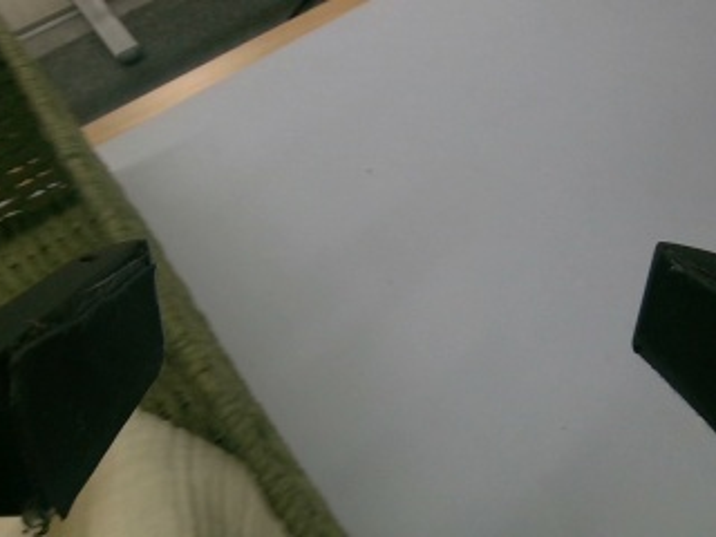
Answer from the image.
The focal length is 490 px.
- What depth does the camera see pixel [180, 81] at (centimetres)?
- Approximately 35.6 cm.
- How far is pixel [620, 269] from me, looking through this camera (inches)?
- Approximately 10.7 in.
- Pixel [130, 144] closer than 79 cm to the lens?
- Yes.
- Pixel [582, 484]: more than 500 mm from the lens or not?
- No.
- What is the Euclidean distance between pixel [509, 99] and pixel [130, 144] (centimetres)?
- Approximately 25.6 cm.
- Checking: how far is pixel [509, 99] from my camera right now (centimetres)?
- Approximately 33.1 cm.
